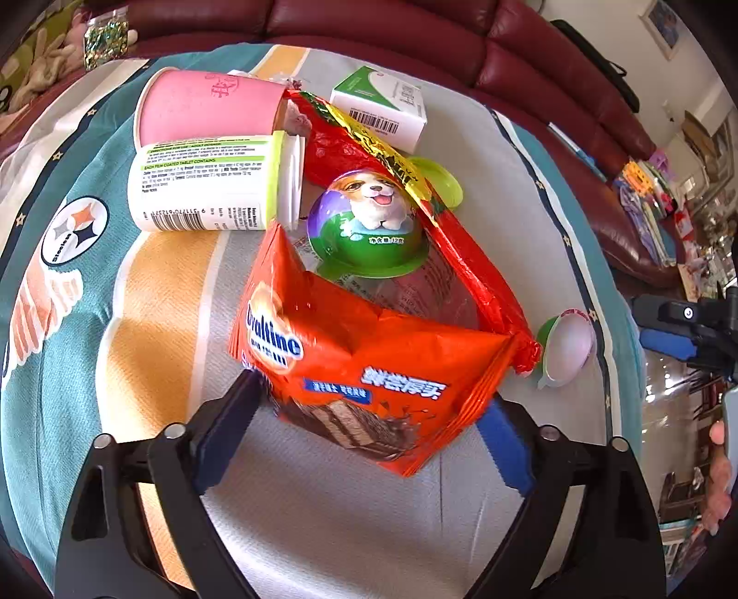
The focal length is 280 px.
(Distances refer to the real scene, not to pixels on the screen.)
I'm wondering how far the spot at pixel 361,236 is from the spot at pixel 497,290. 2.3 in
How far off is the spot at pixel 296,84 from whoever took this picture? 6.6 in
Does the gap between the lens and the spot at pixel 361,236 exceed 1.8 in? yes
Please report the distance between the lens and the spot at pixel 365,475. 4.5 in
